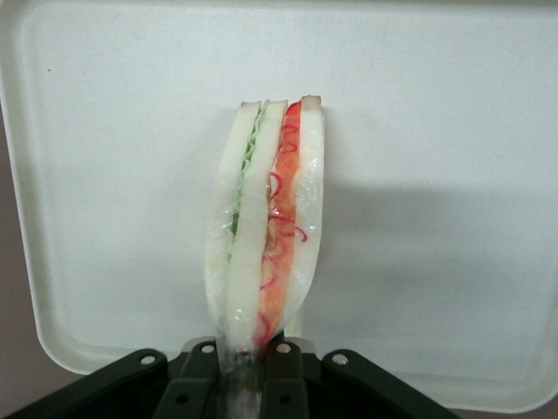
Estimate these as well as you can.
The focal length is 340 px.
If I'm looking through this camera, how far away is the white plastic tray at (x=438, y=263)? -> 22.8 cm
